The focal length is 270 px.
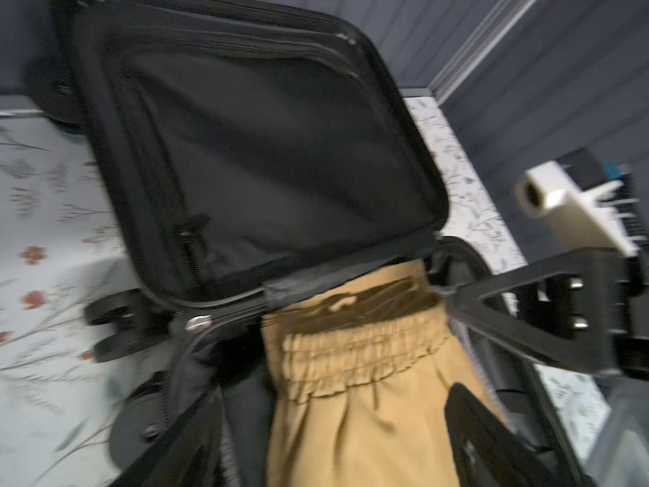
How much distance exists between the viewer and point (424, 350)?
255mm

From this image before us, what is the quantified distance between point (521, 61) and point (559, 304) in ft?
1.904

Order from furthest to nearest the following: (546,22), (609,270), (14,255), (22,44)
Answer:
1. (546,22)
2. (22,44)
3. (14,255)
4. (609,270)

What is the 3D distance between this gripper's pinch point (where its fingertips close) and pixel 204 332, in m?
0.140

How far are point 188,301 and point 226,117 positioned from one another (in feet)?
0.637

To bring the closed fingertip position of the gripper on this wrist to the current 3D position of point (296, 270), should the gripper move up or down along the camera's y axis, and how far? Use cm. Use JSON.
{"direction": "up", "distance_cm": 2.8}

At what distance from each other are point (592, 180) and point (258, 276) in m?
0.260

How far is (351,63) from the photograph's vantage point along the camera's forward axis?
1.356 ft

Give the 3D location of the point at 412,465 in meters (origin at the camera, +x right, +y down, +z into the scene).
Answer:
(0.071, 0.165, 0.215)

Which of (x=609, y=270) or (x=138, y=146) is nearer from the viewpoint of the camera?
(x=609, y=270)

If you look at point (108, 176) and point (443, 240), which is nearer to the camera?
point (108, 176)

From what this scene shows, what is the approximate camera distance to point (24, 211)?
0.272 metres

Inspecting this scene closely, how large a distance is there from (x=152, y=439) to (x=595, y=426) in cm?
70.0

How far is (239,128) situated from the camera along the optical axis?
0.978ft

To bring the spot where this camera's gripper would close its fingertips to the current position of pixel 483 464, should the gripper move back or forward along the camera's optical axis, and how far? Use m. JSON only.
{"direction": "back", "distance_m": 0.024}

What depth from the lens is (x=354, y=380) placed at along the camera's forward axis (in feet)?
0.720

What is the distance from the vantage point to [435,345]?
260 millimetres

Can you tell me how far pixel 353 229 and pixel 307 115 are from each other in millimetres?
153

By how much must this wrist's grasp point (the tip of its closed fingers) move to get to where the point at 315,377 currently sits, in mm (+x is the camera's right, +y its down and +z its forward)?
(-9, 47, 119)

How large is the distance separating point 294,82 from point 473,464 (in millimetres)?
392

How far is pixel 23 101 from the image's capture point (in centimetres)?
31.0

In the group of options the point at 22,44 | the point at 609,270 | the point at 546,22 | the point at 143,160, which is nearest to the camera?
the point at 609,270

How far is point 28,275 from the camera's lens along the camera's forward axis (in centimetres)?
25.8

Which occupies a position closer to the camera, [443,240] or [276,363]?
[276,363]

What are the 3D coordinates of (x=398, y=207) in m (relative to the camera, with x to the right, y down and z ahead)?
(0.095, -0.042, 0.346)

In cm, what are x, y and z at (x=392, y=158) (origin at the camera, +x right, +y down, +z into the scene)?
(9.6, -11.1, 37.7)

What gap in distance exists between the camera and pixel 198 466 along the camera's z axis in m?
0.081
